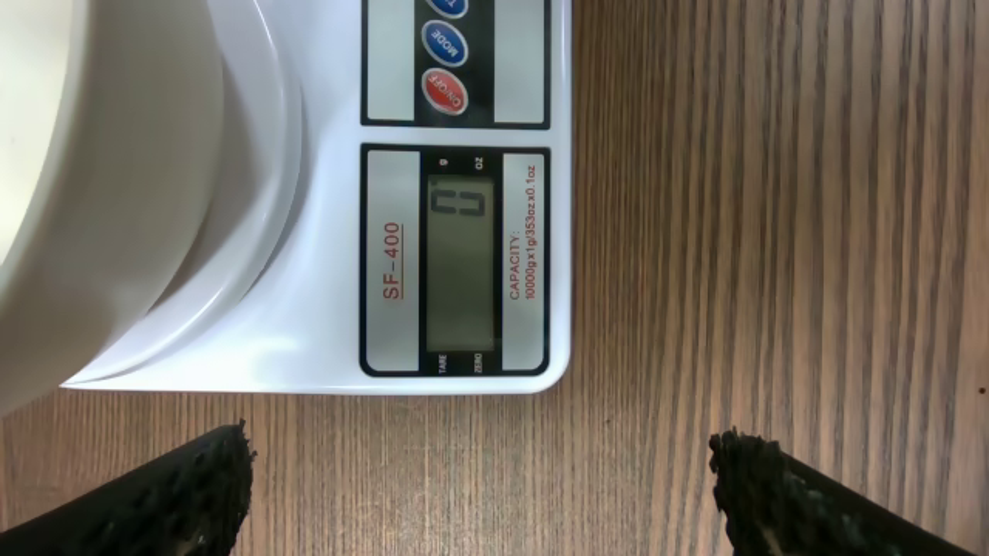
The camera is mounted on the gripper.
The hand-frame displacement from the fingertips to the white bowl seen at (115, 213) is 2.4 inches left, 1.8 inches up and 0.2 inches forward.
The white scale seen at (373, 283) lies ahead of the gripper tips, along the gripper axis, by 2.4 inches.
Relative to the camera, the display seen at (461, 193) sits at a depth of 5.8 inches.
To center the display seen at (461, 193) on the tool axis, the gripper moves 0.4 inches left and 1.2 inches up.
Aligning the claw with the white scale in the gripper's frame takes 1.4 inches left and 0.3 inches up.
